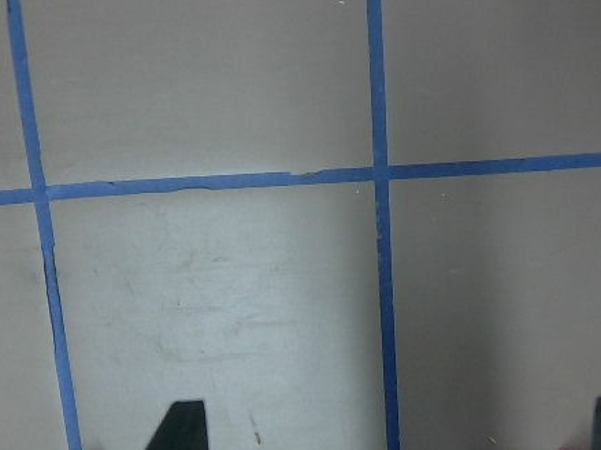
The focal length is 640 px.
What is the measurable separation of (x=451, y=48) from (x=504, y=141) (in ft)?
0.241

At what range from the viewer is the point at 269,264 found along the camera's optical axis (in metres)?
0.461

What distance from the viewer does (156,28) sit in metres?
0.444

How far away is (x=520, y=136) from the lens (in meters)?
0.438

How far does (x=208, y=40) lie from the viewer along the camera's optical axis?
443 millimetres

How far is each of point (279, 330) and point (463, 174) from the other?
0.173 meters

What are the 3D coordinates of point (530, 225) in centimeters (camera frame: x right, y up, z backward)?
(16.4, 0.0, -44.6)

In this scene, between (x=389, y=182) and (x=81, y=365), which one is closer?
(x=389, y=182)

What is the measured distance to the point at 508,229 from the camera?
0.448 metres

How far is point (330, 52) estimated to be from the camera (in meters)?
0.439

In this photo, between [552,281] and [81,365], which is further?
[81,365]

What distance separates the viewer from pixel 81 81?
1.481 feet

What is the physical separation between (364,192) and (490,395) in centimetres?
18.0

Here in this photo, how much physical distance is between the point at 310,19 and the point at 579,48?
0.184 metres

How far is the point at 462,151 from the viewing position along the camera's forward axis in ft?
1.451

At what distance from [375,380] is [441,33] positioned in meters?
0.251

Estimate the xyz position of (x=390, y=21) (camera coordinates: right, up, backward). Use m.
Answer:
(0.061, 0.137, -0.434)

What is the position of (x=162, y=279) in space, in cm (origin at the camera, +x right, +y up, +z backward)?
(-9.9, -4.0, -46.7)

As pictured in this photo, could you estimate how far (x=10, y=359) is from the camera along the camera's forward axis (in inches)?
18.98

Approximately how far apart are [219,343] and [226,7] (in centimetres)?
23.4
